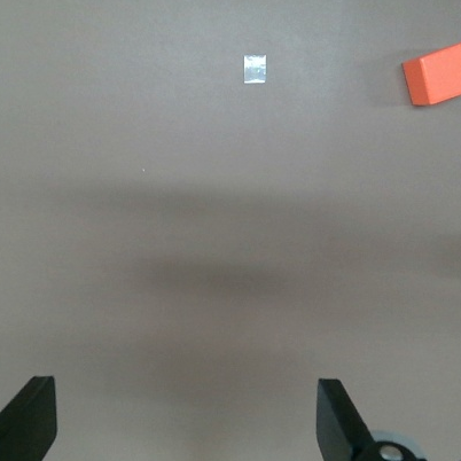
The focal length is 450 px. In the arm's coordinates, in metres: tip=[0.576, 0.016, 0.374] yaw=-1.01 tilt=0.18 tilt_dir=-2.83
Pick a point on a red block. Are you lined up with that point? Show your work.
Red block: at (439, 75)
Where the gripper would land: (220, 192)
Error right in the image ~ 0.224 m
Error up in the image ~ 0.126 m
Image right, in the arm's axes = (cos(yaw), sin(yaw)) = (cos(-1.01), sin(-1.01)) = (0.532, -0.847)
Image up, in the arm's axes = (-sin(yaw), cos(yaw)) = (0.847, 0.532)
Move = error right * image right + error up * image up = 0.224 * (0.532, -0.847) + 0.126 * (0.847, 0.532) = (0.226, -0.123) m
New position = tip + move = (0.576, 0.016) + (0.226, -0.123) = (0.802, -0.107) m
Length of the move = sqrt(0.226**2 + (-0.123)**2) = 0.257 m
Lined up (within 0.02 m)? 0.257 >= 0.02, so no
